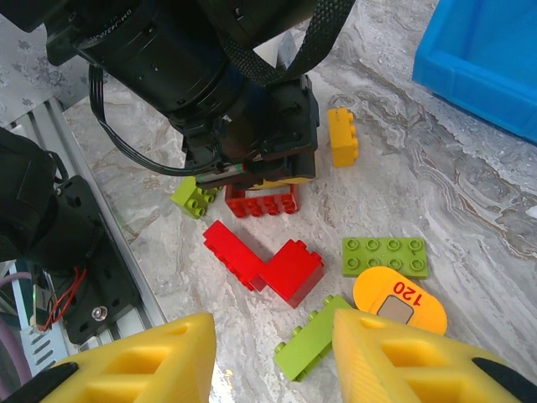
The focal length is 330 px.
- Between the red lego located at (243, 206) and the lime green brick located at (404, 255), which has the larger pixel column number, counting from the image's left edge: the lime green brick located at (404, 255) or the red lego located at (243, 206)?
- The lime green brick
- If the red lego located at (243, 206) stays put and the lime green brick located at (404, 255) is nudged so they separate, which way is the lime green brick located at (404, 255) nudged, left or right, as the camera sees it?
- Right
